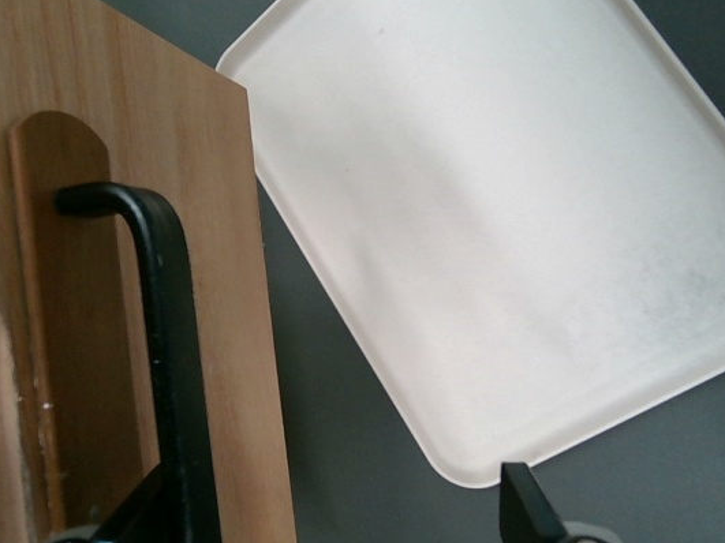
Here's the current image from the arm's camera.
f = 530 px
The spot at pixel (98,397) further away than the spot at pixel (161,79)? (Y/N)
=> N
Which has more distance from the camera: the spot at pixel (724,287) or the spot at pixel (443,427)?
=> spot at pixel (443,427)
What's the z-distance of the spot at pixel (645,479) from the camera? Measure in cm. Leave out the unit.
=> 32.9
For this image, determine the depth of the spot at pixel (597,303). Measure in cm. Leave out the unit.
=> 33.7
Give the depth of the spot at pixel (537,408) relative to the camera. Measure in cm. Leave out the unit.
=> 35.2
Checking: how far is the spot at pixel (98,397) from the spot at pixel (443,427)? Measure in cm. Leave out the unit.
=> 27.8
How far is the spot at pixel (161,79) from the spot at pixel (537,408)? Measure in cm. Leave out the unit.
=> 29.7
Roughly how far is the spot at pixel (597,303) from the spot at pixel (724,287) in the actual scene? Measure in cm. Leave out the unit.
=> 7.2
